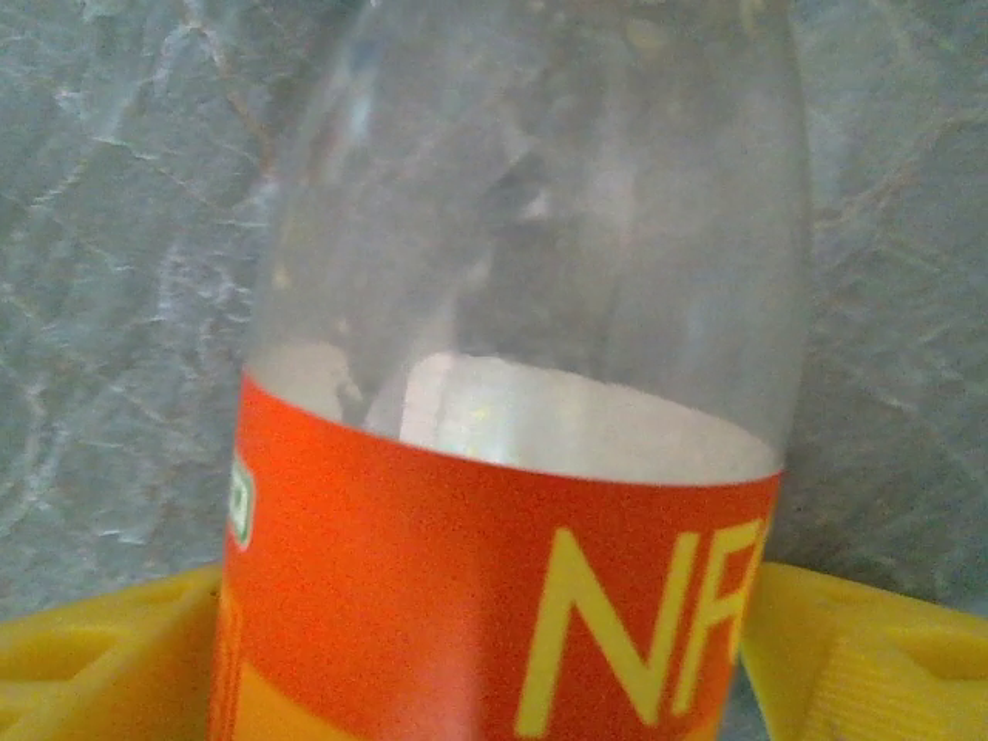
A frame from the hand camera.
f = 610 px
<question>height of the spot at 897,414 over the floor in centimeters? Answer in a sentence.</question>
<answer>It's 0.0 centimeters up.</answer>
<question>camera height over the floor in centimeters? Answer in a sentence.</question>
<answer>The camera is at 9.6 centimeters.</answer>
